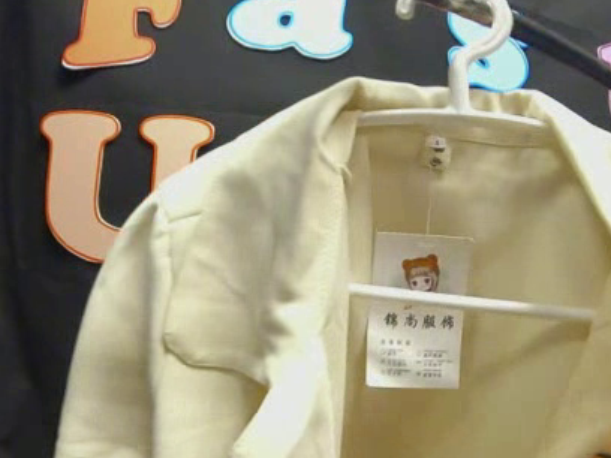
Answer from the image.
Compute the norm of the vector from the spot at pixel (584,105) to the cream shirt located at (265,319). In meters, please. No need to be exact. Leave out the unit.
0.94
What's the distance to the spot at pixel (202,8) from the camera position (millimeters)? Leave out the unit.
778
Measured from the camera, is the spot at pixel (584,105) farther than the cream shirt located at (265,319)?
Yes
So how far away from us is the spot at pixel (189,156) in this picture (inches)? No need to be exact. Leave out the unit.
31
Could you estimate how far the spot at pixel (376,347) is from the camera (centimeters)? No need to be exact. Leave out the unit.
23
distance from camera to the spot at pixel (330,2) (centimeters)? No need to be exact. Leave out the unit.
80
